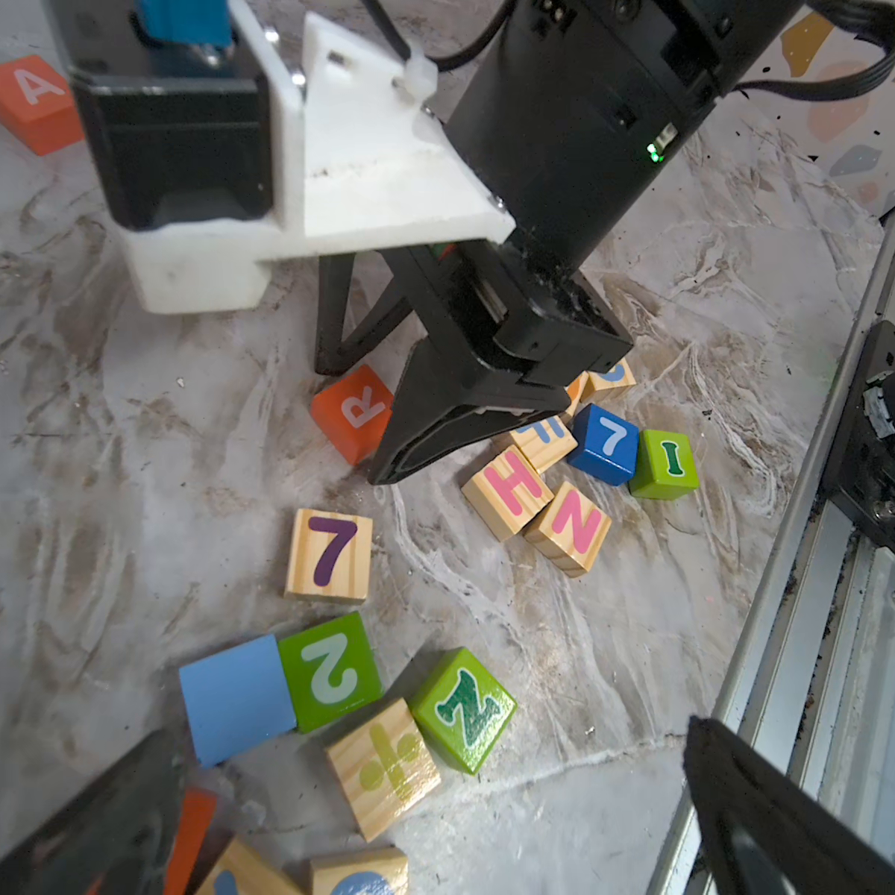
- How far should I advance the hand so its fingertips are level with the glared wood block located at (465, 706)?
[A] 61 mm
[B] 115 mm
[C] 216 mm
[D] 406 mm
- [A] 61 mm
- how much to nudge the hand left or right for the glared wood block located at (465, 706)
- right by 9 mm
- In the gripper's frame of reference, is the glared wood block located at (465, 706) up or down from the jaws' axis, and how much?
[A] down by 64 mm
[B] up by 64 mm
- [A] down by 64 mm
